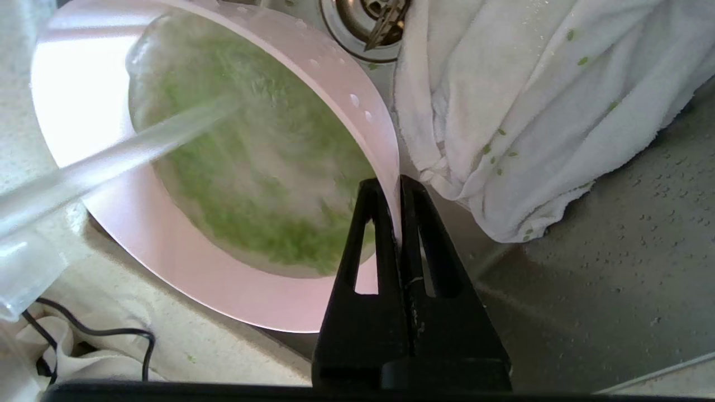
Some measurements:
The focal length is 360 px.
Question: whats closer to the camera the white cloth at x=530, y=100 or the sink at x=614, y=279
Answer: The sink.

Question: Which has more distance from the camera: the spot at pixel x=637, y=240 or the spot at pixel x=66, y=282?
Answer: The spot at pixel x=66, y=282.

Question: Say how far the drain at x=362, y=22 is from the white cloth at x=530, y=100. I need it in mm. Roughly is fine.
Answer: About 177 mm.

Question: From this vantage point, how far off is the drain at x=362, y=22? I need it in mm. Roughly is fine.
Answer: About 356 mm.

